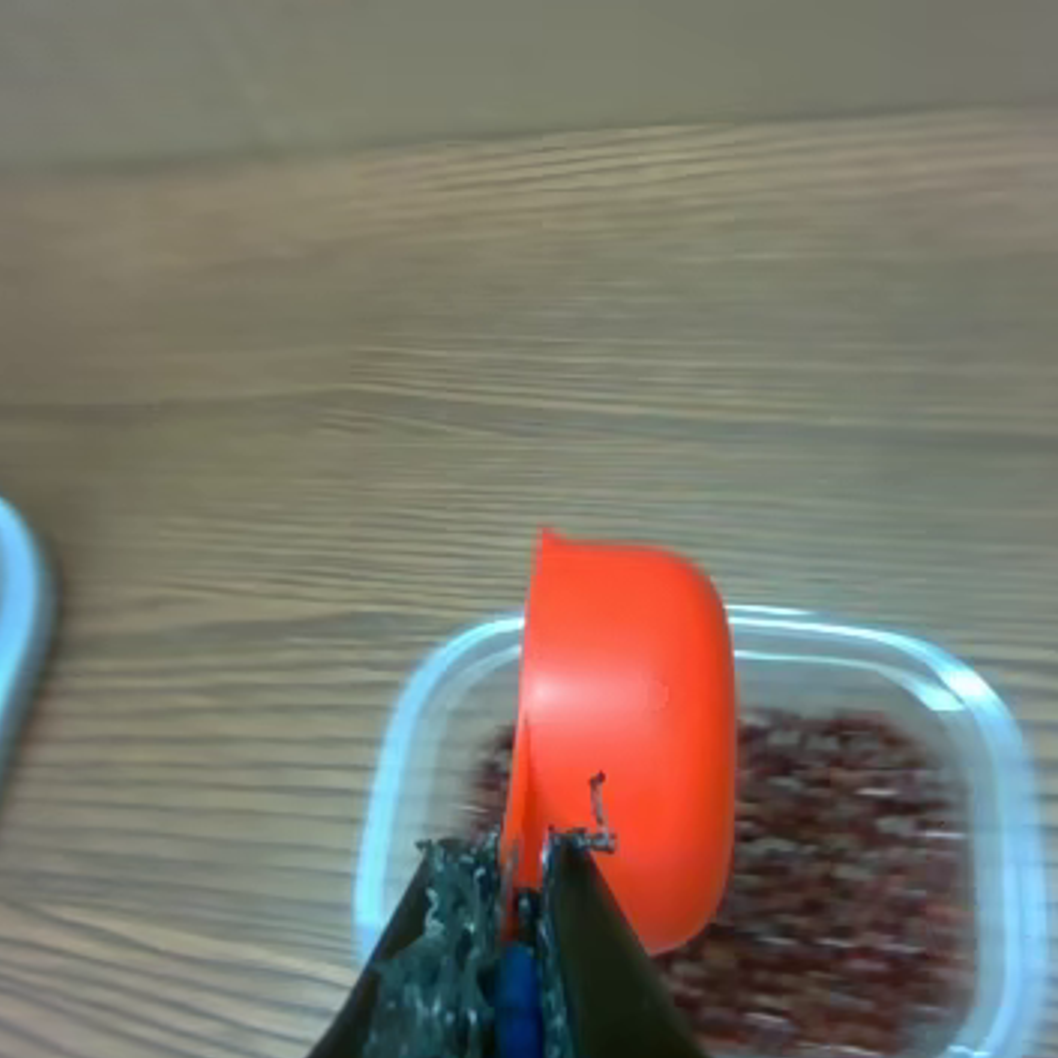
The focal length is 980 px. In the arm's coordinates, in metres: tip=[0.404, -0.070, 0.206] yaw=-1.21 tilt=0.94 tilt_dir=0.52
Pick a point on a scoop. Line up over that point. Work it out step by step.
Scoop: pixel (624, 690)
Where the gripper would land: (701, 1006)
Offset right in the picture ≈ 0.007 m (as if seen from straight overhead; perspective puts the point's pixel left of the landing spot)
Offset up in the picture ≈ 0.027 m
Picture right, in the arm's axes = (cos(yaw), sin(yaw)) = (cos(-1.21), sin(-1.21)) = (0.353, -0.936)
Picture up, in the arm's axes = (-sin(yaw), cos(yaw)) = (0.936, 0.353)
Move = offset right * picture right + offset up * picture up = 0.007 * (0.353, -0.936) + 0.027 * (0.936, 0.353) = (0.028, 0.003) m
Target = tip + move = (0.404, -0.070) + (0.028, 0.003) = (0.432, -0.067) m
Distance to move = sqrt(0.028^2 + 0.003^2) = 0.028 m
Already lined up (within 0.02 m)? 0.028 >= 0.02, so no
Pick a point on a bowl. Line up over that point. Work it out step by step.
Bowl: pixel (819, 663)
Where the gripper would land: (701, 1006)
Offset right in the picture ≈ 0.042 m
Offset up in the picture ≈ 0.076 m
Picture right, in the arm's axes = (cos(yaw), sin(yaw)) = (cos(-1.21), sin(-1.21)) = (0.353, -0.936)
Picture up, in the arm's axes = (-sin(yaw), cos(yaw)) = (0.936, 0.353)
Move = offset right * picture right + offset up * picture up = 0.042 * (0.353, -0.936) + 0.076 * (0.936, 0.353) = (0.086, -0.012) m
Target = tip + move = (0.404, -0.070) + (0.086, -0.012) = (0.490, -0.082) m
Distance to move = sqrt(0.086^2 + (-0.012)^2) = 0.087 m
Already lined up (within 0.02 m)? 0.087 >= 0.02, so no
